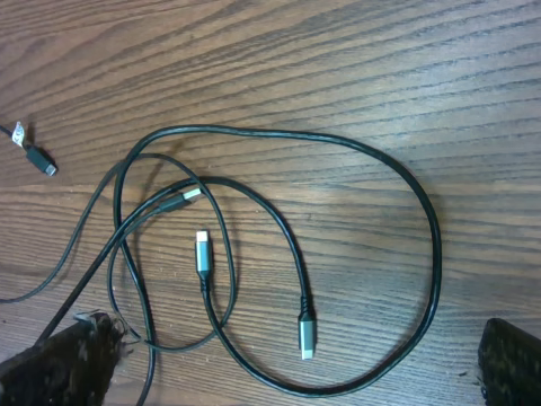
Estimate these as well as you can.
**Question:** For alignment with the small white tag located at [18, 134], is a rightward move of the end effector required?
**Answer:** no

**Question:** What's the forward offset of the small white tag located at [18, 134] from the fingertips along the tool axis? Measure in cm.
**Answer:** About 21.9 cm.

